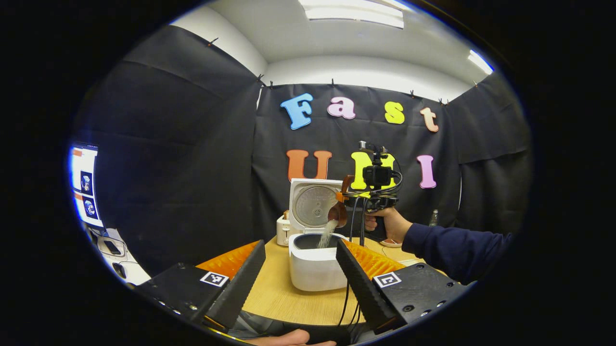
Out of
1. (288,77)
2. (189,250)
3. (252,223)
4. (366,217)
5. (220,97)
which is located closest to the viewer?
(366,217)

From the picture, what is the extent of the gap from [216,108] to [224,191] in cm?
56.1

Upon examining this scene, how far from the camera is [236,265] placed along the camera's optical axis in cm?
8.5

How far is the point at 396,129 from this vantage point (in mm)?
1019

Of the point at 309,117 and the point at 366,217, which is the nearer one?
the point at 366,217

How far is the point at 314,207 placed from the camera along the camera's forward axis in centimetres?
53.2

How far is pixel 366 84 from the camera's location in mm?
1105

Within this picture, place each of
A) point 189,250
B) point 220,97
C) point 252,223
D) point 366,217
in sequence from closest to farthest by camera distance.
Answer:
point 366,217 → point 189,250 → point 220,97 → point 252,223

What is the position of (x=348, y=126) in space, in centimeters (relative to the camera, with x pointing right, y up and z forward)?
(29.1, 42.4, 105.7)

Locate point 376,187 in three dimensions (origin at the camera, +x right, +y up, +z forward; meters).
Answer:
(0.134, -0.024, 0.284)

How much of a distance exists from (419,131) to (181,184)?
5.435ft

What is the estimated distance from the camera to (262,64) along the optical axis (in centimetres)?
143.1

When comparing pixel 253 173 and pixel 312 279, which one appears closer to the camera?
pixel 312 279

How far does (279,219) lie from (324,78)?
1395 millimetres

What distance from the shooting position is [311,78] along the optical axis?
116.8cm

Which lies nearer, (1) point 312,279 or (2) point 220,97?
(1) point 312,279

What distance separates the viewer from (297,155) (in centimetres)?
103.7

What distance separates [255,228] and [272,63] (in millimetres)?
2406

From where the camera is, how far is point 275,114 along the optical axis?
1.086m

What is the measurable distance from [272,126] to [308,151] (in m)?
0.357

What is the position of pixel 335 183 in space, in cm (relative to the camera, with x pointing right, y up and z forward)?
(8.9, -2.6, 51.2)

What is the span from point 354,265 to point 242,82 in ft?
4.050

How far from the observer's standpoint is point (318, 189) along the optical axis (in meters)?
0.516
